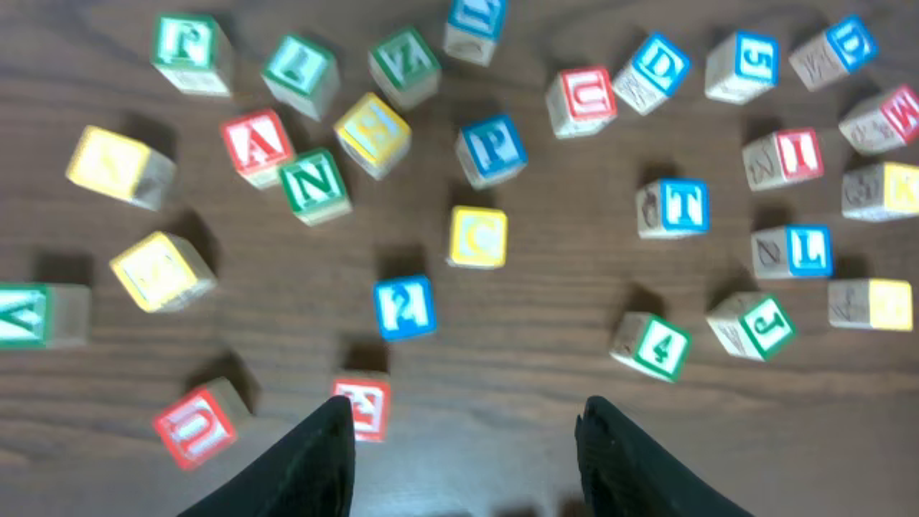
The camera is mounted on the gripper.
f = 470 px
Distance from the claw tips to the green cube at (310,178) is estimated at 19 cm.
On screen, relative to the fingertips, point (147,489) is lower.
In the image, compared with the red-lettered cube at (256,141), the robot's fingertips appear lower.
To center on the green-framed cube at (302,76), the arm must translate left.
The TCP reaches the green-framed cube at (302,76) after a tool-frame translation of 9 cm to the left, 5 cm up and 20 cm forward.
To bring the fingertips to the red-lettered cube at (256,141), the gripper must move 11 cm to the left, 2 cm up and 18 cm forward.
